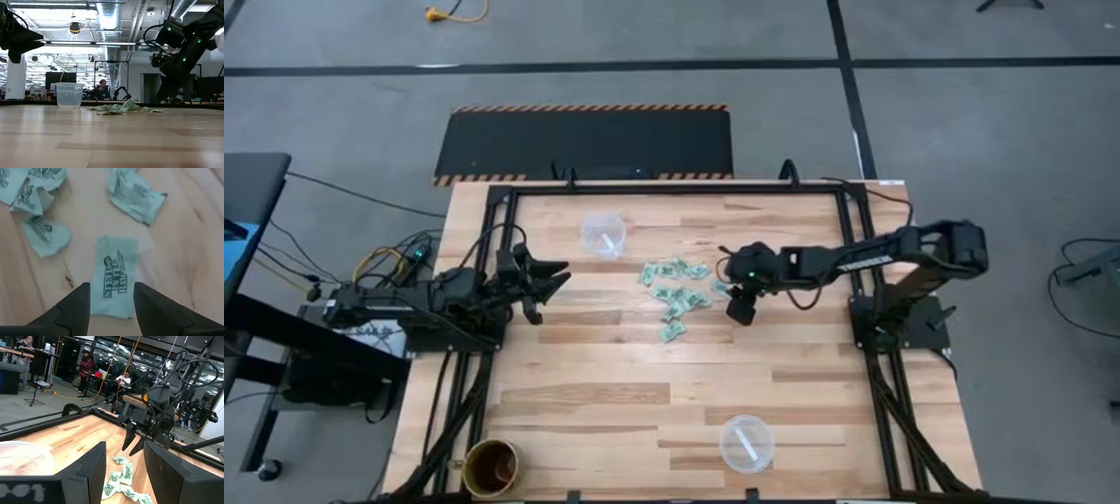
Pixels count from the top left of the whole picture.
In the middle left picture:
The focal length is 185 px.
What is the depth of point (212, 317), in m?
0.132
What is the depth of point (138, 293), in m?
0.093
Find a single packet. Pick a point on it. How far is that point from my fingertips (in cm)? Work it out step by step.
Where the fingertips would meet: pixel (112, 288), depth ≈ 10.9 cm
Single packet: pixel (115, 277), depth ≈ 14.1 cm
Forward = object depth - fingertip depth = 14.1 - 10.9 = 3.2 cm
Right of the fingertips ≈ 0.5 cm
Down from the fingertips ≈ -0.3 cm
Distance = √(forward² + right² + down²) = √(3.2² + 0.5² + (-0.3)²) = 3.3 cm
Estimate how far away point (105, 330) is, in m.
0.132
